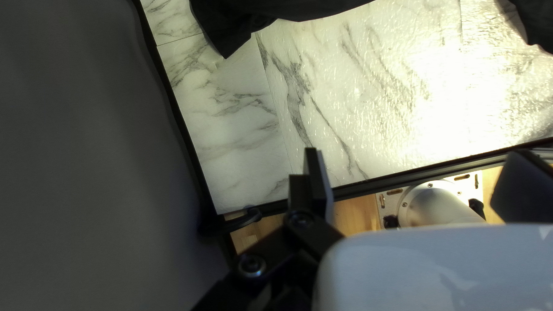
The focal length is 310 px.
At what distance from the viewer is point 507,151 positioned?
1.763 ft

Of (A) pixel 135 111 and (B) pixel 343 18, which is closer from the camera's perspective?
(A) pixel 135 111

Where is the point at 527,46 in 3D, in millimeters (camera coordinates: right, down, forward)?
(382, -180, 484)

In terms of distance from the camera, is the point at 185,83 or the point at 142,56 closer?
the point at 142,56

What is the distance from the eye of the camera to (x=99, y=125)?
0.36 m

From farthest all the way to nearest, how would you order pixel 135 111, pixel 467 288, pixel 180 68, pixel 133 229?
pixel 180 68 → pixel 135 111 → pixel 133 229 → pixel 467 288

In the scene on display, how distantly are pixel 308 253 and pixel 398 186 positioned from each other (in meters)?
0.51

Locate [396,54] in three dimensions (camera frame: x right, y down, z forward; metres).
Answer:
(0.184, -0.170, 0.493)

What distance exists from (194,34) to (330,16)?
8.23 inches

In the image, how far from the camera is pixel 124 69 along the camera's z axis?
42.8cm

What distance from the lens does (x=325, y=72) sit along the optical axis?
504mm

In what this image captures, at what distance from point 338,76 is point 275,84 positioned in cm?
10.2

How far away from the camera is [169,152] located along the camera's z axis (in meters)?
0.51

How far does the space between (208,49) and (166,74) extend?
0.08 meters

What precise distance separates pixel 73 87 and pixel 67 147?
0.07m

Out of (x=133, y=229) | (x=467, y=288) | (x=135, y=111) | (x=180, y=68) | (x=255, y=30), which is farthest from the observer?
(x=180, y=68)

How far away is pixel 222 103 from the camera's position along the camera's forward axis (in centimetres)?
52.4

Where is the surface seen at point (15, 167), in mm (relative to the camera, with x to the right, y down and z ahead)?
(-218, 3, 261)

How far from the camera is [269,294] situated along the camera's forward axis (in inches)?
3.88

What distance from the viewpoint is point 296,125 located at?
533 millimetres

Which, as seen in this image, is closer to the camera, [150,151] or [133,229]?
[133,229]

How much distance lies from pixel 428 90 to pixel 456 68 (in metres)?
0.05

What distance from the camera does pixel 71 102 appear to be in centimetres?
33.1
